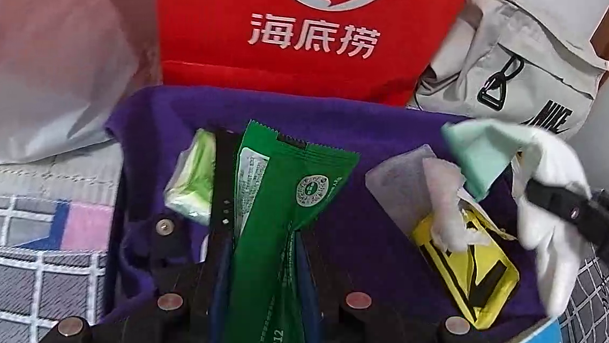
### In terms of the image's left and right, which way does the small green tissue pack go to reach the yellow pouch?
Right

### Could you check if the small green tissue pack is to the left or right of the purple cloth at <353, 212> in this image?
Left

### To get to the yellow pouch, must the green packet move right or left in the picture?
Right

